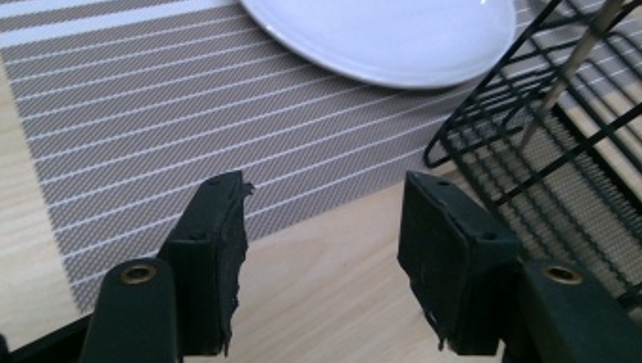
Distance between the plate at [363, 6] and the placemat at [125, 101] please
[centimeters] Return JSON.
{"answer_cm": 16.7}
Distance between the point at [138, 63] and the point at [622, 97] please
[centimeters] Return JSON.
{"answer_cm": 32.3}
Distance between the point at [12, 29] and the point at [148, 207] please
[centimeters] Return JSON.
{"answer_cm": 13.4}
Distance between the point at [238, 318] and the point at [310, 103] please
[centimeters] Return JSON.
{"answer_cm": 12.4}
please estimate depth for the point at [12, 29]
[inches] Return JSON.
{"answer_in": 8.3}
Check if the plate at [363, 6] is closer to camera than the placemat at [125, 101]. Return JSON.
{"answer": false}
